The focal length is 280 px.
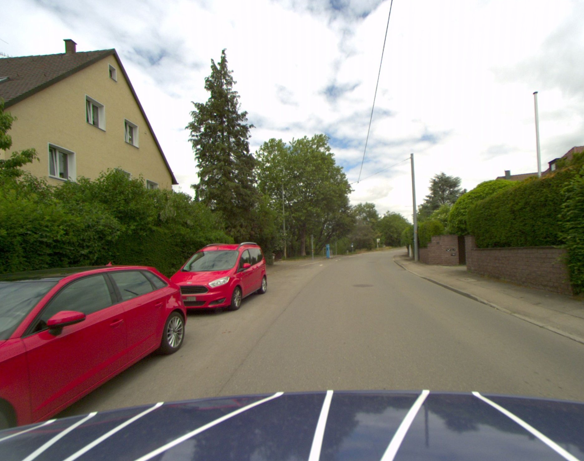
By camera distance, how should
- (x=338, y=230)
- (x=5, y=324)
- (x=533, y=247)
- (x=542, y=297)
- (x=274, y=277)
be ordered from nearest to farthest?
(x=5, y=324), (x=542, y=297), (x=533, y=247), (x=274, y=277), (x=338, y=230)

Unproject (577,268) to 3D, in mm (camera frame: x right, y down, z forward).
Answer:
(6594, 849, 5638)

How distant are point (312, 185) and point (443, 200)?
34.7m

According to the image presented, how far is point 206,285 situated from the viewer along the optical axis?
22.9 ft

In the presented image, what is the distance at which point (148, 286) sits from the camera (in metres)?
4.49

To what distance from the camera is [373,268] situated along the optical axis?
20.3m

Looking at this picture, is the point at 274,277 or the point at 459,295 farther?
the point at 274,277

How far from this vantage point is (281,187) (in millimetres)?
33413

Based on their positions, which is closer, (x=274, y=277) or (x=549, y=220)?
(x=549, y=220)

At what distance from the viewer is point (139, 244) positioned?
918 centimetres

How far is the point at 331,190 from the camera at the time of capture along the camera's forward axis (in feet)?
107

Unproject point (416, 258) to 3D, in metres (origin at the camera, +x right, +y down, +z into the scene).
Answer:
(10.46, 2.34, 22.22)

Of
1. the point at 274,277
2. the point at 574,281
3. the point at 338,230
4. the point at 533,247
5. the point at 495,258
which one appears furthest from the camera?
the point at 338,230

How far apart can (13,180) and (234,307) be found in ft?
24.6

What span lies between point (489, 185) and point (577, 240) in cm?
1200

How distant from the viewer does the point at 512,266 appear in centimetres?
835

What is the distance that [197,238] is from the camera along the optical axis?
12138 mm

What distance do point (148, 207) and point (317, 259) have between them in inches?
1018

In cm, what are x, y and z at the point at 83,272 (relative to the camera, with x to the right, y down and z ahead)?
(-482, 102, 740)

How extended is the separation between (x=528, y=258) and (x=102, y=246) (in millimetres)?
11774

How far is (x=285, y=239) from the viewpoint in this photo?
3196cm

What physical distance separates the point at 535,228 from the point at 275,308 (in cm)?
796

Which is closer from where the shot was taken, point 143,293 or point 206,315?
point 143,293
